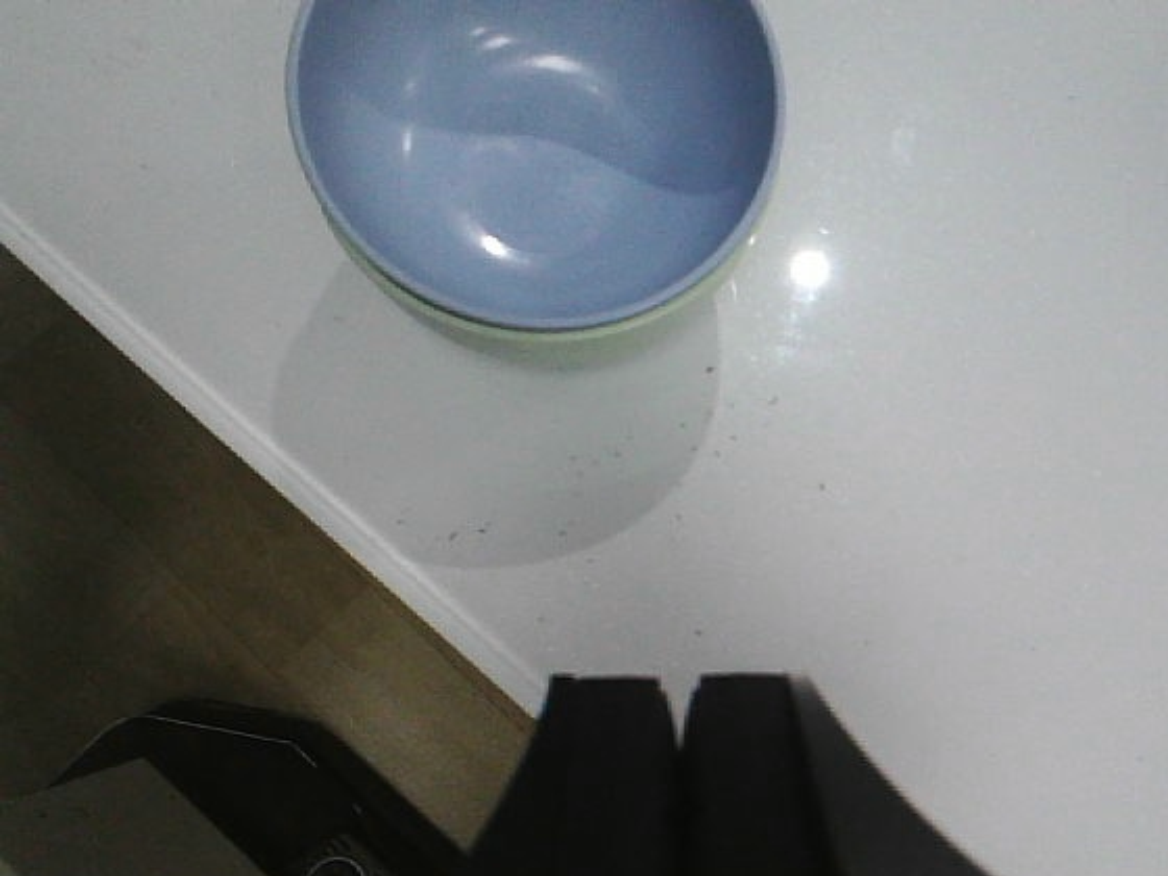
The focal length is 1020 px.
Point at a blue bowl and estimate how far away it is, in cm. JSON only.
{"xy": [545, 165], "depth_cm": 33.7}
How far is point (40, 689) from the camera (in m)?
1.031
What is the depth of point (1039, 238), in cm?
36.2
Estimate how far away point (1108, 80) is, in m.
0.389
